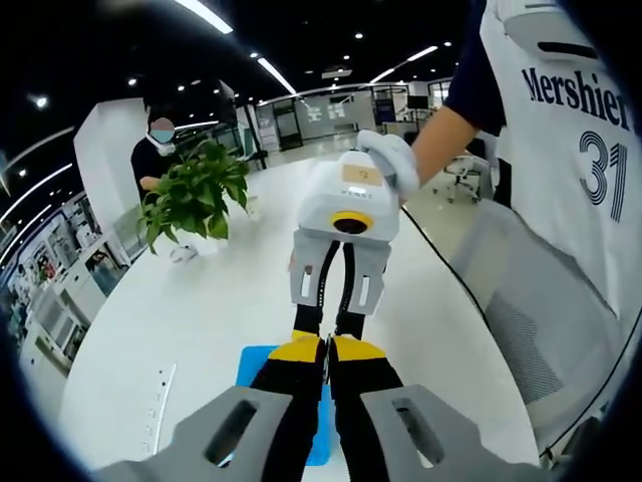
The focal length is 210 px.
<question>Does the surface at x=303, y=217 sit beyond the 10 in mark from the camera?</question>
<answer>no</answer>
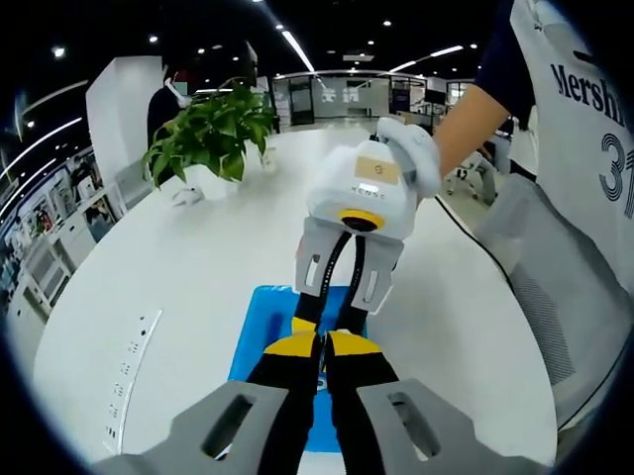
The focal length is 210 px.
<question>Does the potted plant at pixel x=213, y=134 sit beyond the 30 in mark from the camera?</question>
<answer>no</answer>
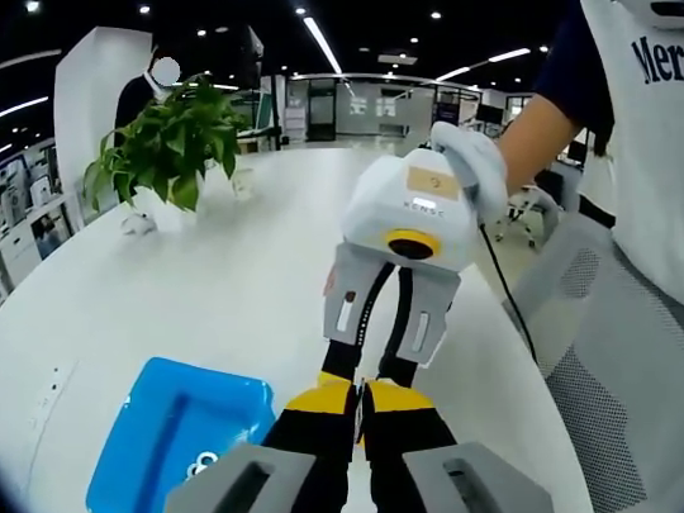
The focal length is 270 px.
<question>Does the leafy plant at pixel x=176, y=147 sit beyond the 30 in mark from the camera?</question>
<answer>no</answer>
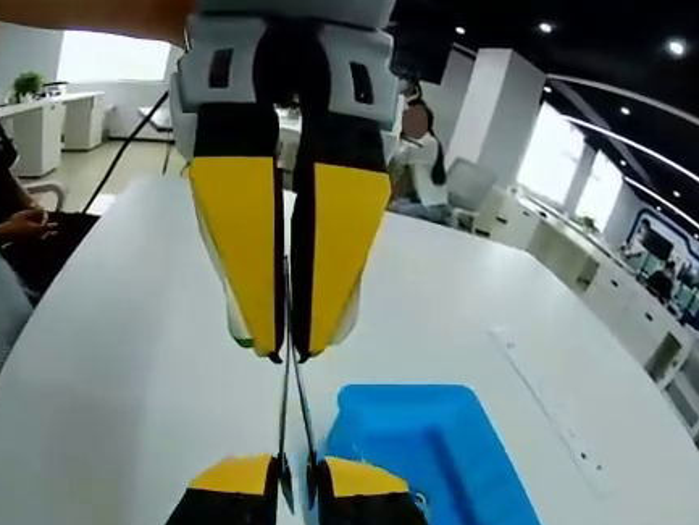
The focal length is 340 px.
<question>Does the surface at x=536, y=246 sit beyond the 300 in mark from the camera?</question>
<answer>no</answer>
